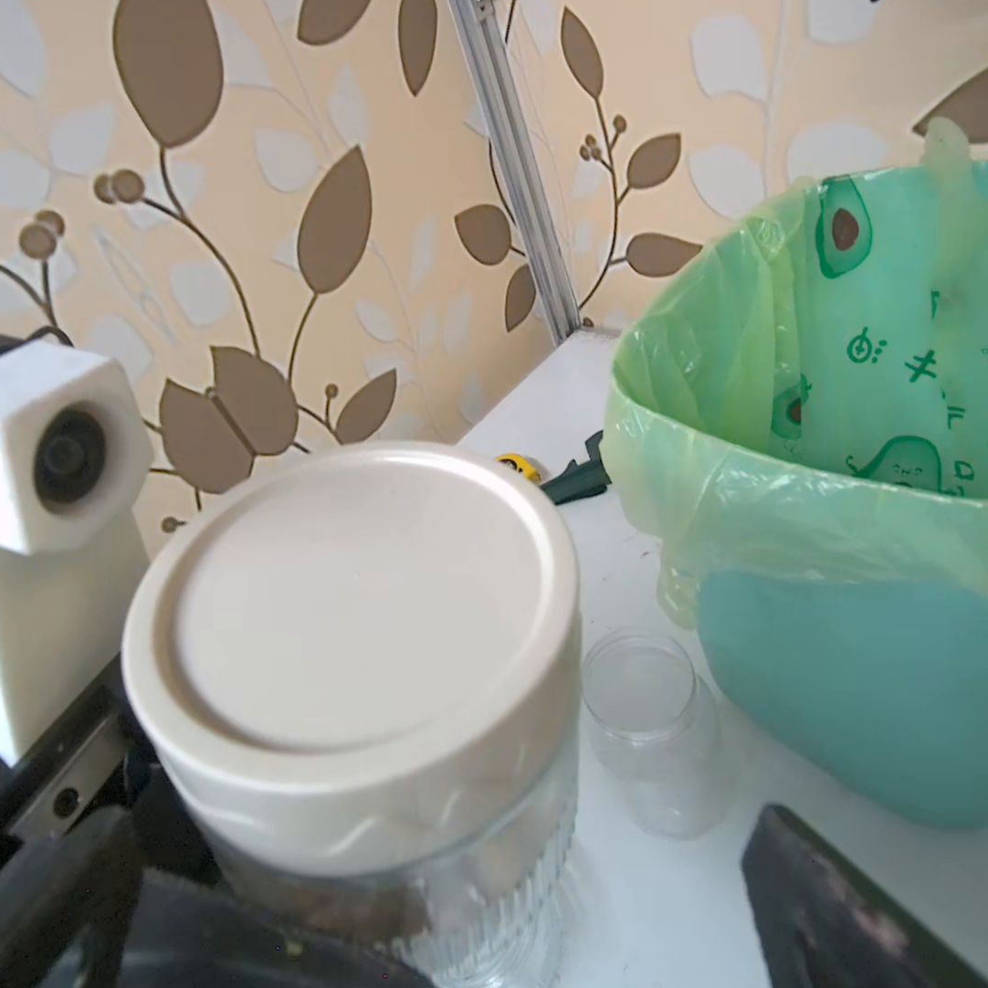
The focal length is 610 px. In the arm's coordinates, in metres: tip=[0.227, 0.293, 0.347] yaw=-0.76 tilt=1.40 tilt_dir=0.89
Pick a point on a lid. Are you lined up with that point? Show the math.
Lid: at (348, 652)
Going straight down, the gripper lands at: (436, 844)
Gap right in the image ≈ -0.008 m
Gap up in the image ≈ 0.023 m
Image right, in the arm's axes = (cos(yaw), sin(yaw)) = (cos(-0.76), sin(-0.76)) = (0.725, -0.689)
Image up, in the arm's axes = (-sin(yaw), cos(yaw)) = (0.689, 0.725)
Move = gap right · image right + gap up · image up = -0.008 · (0.725, -0.689) + 0.023 · (0.689, 0.725) = (0.010, 0.022) m
Target = tip + move = (0.227, 0.293) + (0.010, 0.022) = (0.237, 0.315) m
Distance to move = √(0.010² + 0.022²) = 0.024 m
Lined up (within 0.02 m)? 0.024 ≥ 0.02, so no
